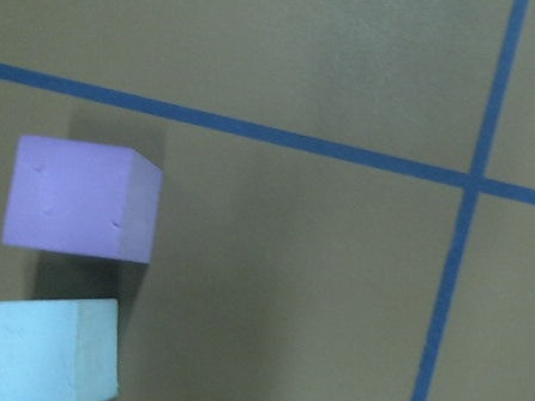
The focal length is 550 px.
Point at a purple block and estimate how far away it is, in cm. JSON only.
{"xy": [83, 197], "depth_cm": 29.1}
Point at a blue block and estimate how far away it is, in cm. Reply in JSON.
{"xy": [41, 357], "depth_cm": 28.3}
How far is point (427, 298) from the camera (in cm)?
36.0
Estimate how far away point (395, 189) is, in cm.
35.9
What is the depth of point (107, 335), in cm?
33.2
